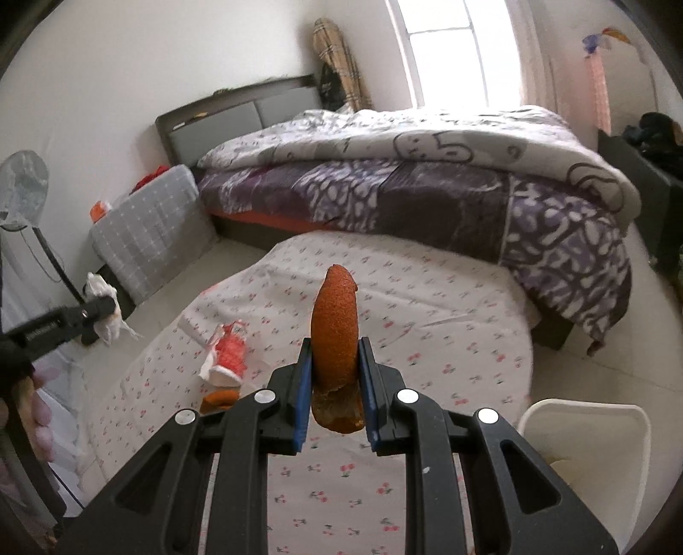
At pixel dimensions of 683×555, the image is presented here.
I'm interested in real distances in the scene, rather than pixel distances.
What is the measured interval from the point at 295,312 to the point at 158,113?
6.032 ft

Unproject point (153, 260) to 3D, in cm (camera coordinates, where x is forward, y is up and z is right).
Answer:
(115.1, 12.1, -96.4)

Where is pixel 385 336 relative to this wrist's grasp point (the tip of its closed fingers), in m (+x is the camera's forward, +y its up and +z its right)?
(0.204, -0.032, 0.063)

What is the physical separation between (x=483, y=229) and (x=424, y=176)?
0.18 metres

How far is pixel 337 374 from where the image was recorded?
101 millimetres

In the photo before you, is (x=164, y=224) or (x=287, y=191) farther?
(x=164, y=224)

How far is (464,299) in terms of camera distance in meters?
0.34

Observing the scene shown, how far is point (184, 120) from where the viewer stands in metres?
1.30

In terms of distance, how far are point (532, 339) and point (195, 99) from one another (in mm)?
2253

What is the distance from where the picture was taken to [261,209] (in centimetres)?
88.6

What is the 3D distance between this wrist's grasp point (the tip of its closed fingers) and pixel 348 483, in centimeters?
18.0

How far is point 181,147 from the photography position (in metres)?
1.32

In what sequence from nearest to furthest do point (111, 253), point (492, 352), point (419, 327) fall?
point (492, 352), point (419, 327), point (111, 253)

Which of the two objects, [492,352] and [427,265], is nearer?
[492,352]

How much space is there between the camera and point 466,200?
410 millimetres

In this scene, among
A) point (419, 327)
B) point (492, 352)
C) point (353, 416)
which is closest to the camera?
point (353, 416)

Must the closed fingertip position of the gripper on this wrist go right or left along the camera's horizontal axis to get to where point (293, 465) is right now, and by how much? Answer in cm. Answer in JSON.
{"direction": "left", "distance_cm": 4.7}

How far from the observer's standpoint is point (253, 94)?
160.0 centimetres

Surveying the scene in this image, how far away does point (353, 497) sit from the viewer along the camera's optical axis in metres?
0.19

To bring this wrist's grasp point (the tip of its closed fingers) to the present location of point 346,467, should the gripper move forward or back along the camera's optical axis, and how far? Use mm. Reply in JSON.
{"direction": "forward", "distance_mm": 92}

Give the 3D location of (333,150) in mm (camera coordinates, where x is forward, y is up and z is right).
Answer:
(749, 416, -9)

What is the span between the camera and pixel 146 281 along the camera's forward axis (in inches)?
44.95

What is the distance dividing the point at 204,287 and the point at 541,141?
130.4cm

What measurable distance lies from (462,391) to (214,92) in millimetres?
2143

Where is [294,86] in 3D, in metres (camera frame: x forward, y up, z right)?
(1.824, 1.739, -0.368)

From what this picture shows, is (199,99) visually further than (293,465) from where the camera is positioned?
Yes

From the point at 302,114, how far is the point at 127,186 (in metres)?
1.41
